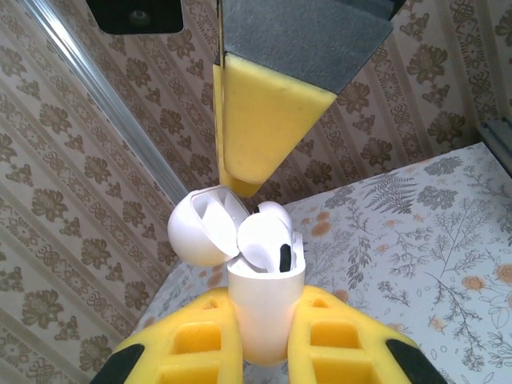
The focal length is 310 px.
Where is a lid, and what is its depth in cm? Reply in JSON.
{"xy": [205, 222], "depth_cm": 8.3}
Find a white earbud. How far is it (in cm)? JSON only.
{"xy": [264, 234], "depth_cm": 8.5}
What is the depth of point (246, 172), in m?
0.107
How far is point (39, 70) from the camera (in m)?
0.675
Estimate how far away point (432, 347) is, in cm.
32.2
